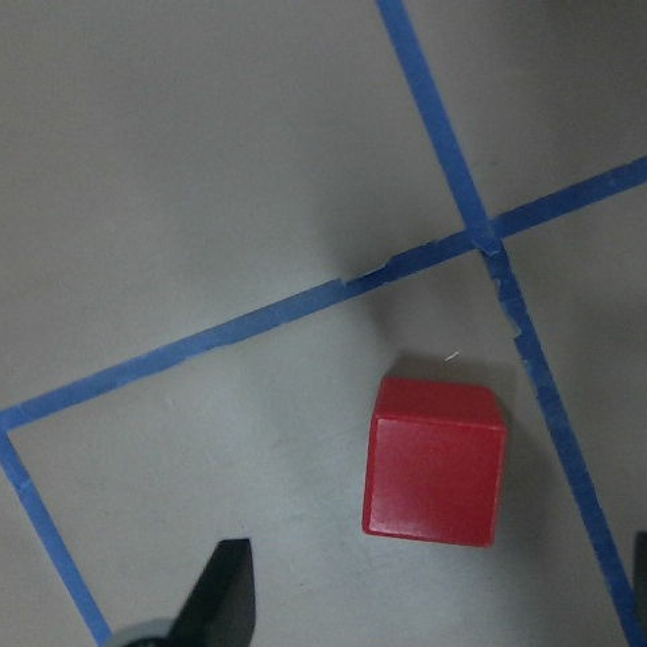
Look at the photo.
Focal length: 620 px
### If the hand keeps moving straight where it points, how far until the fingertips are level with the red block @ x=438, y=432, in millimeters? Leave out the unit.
66

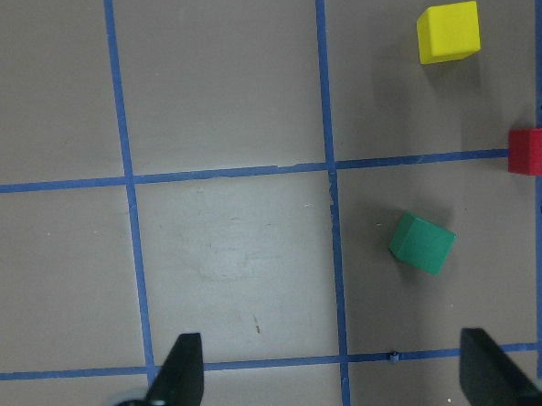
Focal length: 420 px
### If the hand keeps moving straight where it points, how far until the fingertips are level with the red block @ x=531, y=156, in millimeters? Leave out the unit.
291

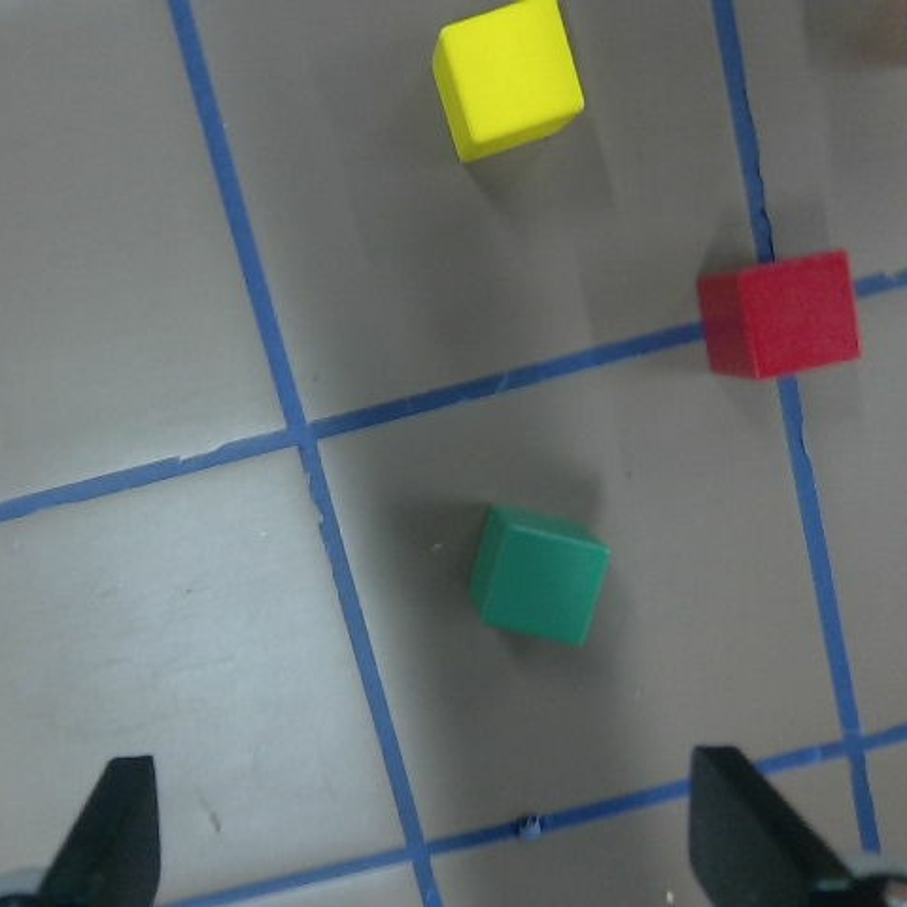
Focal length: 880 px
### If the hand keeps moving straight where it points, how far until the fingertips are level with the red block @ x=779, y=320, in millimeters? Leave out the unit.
235

